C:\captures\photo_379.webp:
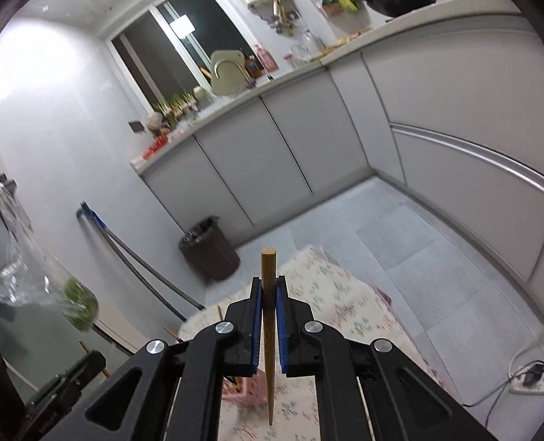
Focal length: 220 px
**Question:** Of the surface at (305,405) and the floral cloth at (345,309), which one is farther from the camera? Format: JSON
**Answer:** {"value": "floral cloth at (345,309)"}

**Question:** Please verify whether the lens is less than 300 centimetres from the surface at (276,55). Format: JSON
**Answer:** {"value": true}

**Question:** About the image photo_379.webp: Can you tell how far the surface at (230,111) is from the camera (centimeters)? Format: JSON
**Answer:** {"value_cm": 104.8}

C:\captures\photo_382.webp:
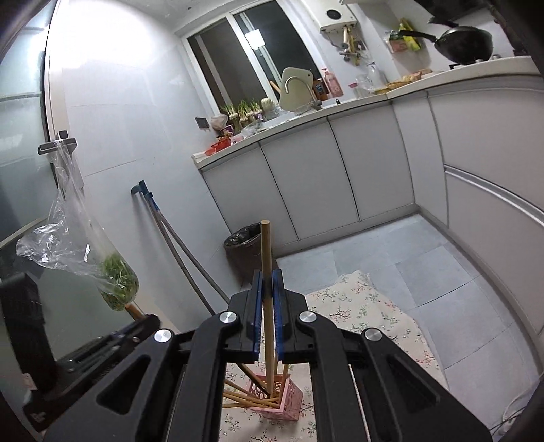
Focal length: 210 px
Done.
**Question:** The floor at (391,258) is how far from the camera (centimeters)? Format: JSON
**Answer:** {"value_cm": 92.8}

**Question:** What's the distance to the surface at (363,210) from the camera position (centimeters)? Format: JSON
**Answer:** {"value_cm": 118.4}

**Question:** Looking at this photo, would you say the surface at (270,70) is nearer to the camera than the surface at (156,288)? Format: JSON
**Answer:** {"value": false}

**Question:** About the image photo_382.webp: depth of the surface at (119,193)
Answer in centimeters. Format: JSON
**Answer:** {"value_cm": 61.5}

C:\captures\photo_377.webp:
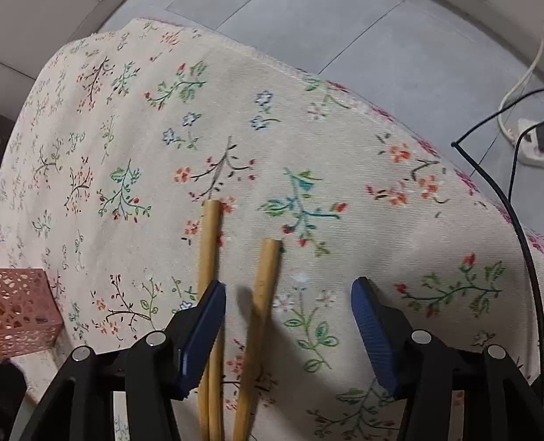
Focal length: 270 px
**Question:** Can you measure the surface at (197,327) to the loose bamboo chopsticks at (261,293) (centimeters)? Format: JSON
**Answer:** {"value_cm": 4.8}

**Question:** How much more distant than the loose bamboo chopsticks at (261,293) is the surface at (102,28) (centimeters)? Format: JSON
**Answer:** {"value_cm": 59.4}

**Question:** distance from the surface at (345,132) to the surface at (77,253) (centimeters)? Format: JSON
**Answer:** {"value_cm": 22.5}

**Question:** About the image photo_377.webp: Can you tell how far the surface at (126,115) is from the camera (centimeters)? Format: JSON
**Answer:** {"value_cm": 17.7}

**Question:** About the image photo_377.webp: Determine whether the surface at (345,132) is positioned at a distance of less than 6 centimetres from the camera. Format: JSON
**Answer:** {"value": false}

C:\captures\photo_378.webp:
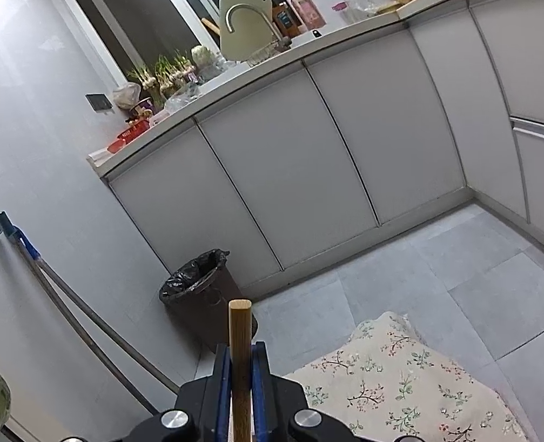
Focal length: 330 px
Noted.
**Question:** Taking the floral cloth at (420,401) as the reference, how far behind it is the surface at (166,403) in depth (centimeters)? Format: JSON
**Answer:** {"value_cm": 48.7}

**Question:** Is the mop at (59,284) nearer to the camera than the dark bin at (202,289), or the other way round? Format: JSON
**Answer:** {"value": "mop"}

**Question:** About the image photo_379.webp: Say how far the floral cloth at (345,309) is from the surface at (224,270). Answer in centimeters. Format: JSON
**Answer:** {"value_cm": 89.4}

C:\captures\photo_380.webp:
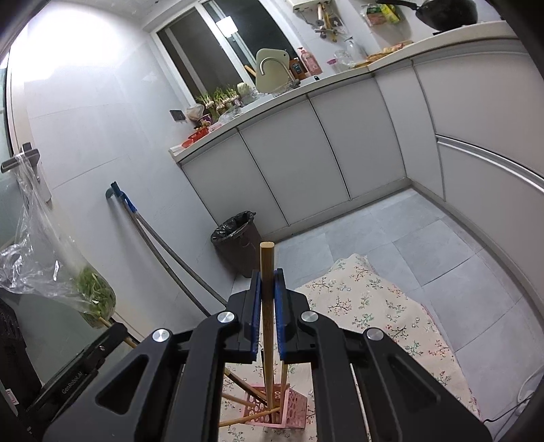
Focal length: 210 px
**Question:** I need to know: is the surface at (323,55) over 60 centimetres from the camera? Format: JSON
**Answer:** {"value": true}

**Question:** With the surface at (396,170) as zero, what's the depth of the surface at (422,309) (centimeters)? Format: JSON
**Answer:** {"value_cm": -73.7}

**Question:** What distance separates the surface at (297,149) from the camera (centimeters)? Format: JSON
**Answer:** {"value_cm": 105.1}

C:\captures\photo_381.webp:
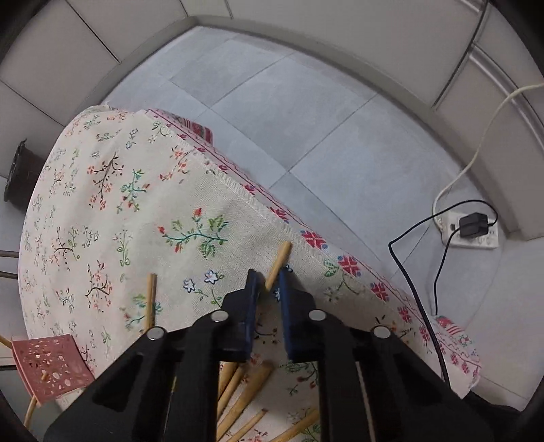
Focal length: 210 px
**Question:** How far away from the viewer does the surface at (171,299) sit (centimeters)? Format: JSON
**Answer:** {"value_cm": 13.0}

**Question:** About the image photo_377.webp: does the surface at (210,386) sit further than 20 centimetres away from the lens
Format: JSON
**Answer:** {"value": false}

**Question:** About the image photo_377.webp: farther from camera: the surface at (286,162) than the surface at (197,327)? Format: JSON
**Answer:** {"value": true}

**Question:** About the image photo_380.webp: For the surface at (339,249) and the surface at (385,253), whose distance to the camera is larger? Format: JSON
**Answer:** {"value": "surface at (339,249)"}

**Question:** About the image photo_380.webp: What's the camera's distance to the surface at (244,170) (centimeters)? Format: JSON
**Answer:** {"value_cm": 112.1}

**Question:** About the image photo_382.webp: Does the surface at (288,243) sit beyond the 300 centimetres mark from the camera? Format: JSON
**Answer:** {"value": false}

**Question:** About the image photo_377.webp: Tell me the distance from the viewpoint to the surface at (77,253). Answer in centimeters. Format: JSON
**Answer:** {"value_cm": 18.7}

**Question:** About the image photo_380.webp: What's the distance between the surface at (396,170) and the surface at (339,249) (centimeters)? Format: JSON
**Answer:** {"value_cm": 60.7}

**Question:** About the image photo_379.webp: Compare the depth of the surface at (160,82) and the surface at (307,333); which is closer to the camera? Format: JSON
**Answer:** {"value": "surface at (307,333)"}

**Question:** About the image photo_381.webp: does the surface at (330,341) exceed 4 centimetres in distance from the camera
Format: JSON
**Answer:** {"value": true}

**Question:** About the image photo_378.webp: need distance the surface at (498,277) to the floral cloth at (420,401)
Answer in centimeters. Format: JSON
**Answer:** {"value_cm": 65.0}

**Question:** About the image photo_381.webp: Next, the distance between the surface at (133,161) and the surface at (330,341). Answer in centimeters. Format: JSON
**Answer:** {"value_cm": 20.5}

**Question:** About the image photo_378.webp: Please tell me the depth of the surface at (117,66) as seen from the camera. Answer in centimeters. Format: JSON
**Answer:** {"value_cm": 158.2}

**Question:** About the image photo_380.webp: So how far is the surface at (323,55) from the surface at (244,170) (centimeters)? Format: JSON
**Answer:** {"value_cm": 113.6}

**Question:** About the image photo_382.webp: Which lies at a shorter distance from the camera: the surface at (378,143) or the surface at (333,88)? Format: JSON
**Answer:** {"value": "surface at (378,143)"}

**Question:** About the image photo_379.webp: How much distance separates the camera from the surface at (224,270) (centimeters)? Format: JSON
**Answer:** {"value_cm": 121.2}

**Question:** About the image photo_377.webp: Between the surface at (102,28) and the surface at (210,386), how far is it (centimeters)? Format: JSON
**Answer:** {"value_cm": 124.2}

